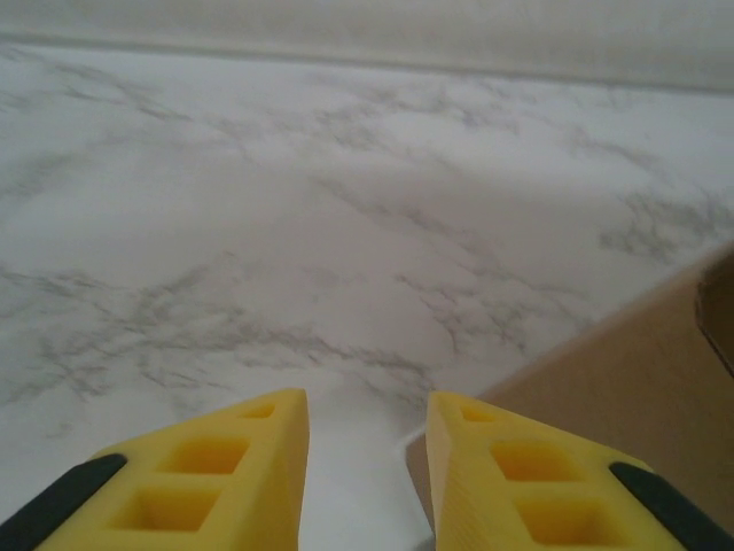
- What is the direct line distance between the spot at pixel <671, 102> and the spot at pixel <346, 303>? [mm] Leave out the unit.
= 399
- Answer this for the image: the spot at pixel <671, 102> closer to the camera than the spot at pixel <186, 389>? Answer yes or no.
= No.
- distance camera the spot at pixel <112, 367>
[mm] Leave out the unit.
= 199
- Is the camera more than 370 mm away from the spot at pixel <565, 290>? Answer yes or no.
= No.
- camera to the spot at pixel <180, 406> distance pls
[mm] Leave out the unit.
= 197
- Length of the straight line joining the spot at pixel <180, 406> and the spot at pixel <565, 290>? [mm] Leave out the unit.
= 229
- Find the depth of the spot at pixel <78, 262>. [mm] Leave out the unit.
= 219
